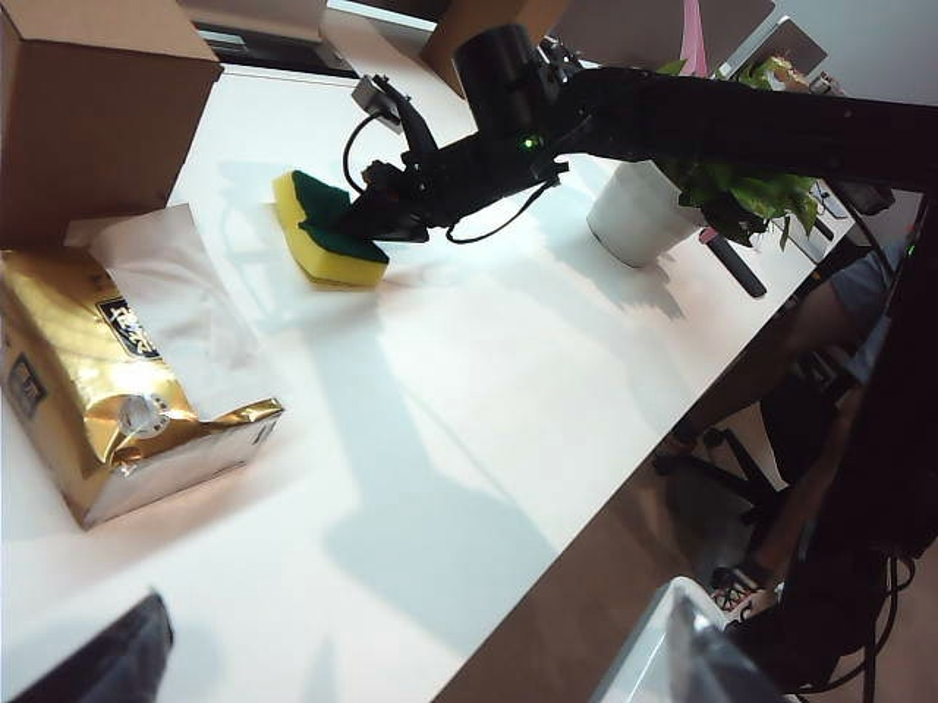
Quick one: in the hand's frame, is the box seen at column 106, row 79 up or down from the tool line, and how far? Up: 0.042 meters.
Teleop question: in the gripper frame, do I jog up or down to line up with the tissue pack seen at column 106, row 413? Down.
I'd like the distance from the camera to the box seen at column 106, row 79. 0.299 meters.
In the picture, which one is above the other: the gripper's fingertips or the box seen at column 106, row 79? The box seen at column 106, row 79.
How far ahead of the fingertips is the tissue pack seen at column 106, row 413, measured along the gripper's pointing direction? 0.192 meters.
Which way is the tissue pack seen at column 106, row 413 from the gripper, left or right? Left.
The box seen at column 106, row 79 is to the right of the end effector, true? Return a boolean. False
